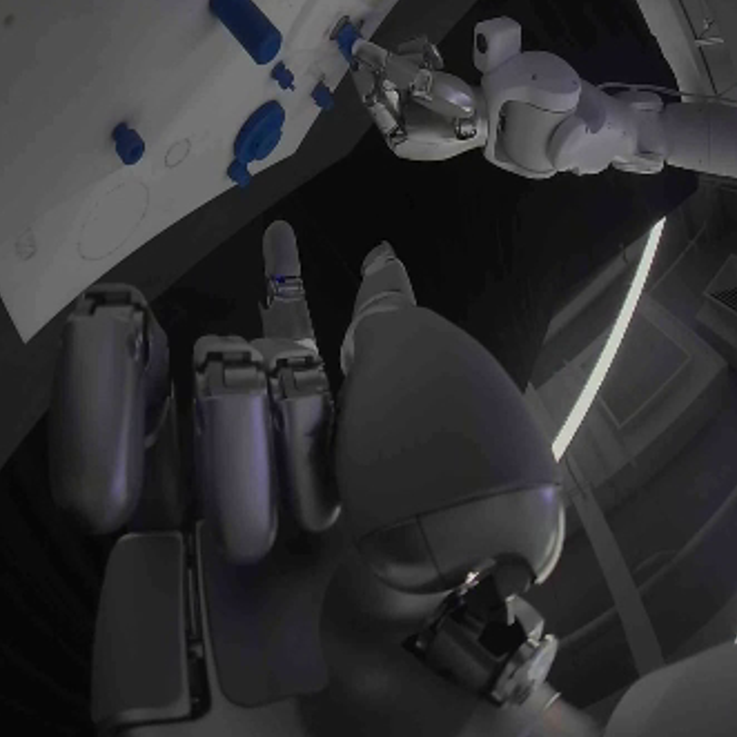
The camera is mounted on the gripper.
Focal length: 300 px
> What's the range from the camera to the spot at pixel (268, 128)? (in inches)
Maybe 9 in.
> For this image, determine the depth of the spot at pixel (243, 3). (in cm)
Depth: 8 cm.
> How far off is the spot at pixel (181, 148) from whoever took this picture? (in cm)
Somewhere near 16 cm.
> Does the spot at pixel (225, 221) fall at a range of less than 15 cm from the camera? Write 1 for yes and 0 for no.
0
